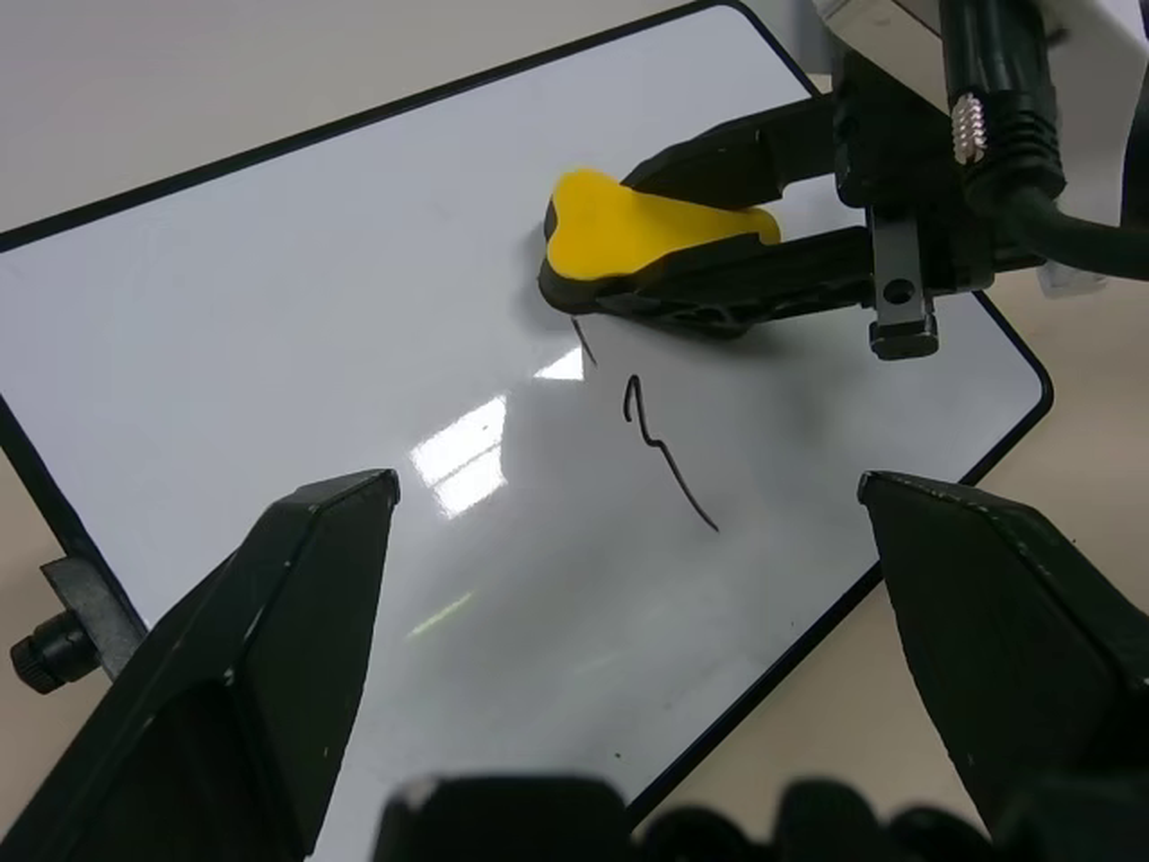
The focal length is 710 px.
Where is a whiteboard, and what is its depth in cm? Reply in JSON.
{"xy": [629, 624], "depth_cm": 18.5}
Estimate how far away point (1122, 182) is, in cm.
13.0
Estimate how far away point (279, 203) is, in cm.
19.5
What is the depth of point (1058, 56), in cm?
10.9
